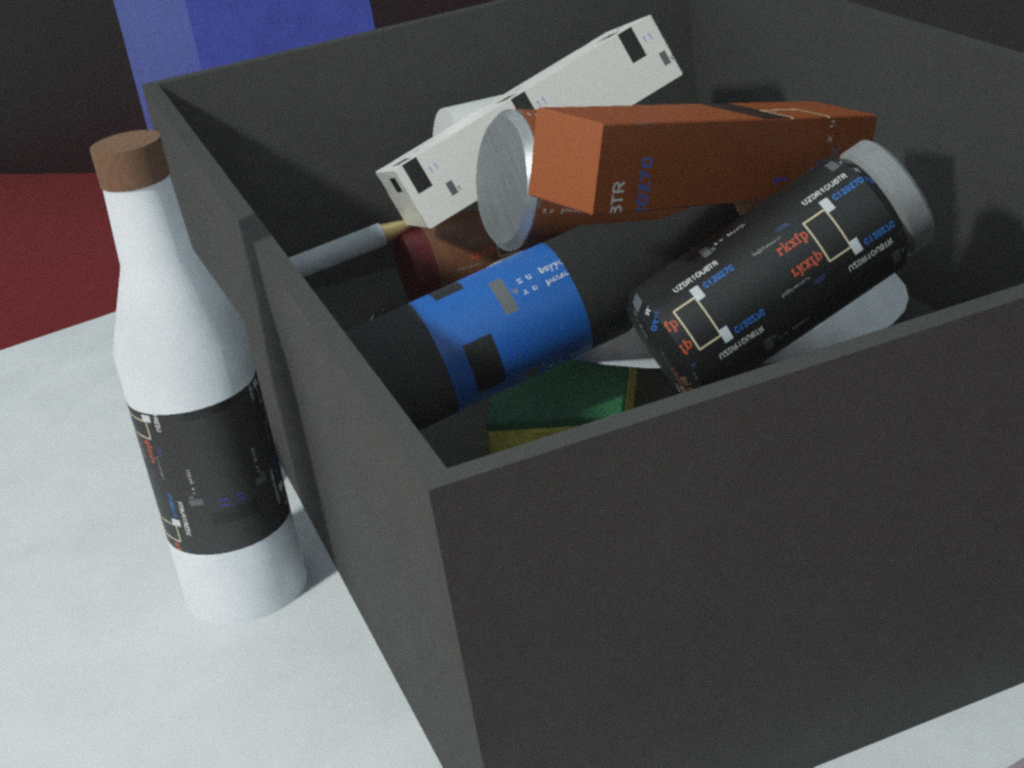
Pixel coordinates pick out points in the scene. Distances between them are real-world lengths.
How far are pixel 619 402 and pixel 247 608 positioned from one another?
0.220m

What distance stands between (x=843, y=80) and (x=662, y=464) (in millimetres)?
498

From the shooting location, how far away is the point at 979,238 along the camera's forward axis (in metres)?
0.832

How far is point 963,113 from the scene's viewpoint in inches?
31.99

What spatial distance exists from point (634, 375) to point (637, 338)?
29mm

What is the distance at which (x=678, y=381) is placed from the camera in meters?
0.721

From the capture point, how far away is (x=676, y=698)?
53.5cm

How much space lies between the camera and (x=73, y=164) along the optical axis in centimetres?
454.0

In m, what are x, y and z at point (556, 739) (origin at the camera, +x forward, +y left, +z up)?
(0.522, -0.015, -0.123)

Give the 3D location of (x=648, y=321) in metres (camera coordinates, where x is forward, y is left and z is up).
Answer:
(0.703, -0.064, 0.029)

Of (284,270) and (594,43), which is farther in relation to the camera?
(594,43)

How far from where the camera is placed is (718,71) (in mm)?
1072

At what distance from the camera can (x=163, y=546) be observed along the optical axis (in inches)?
31.05

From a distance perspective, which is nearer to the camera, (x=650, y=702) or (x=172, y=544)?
(x=650, y=702)

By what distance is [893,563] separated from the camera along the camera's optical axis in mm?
548

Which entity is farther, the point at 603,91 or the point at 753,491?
the point at 603,91

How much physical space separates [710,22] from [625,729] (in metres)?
0.658
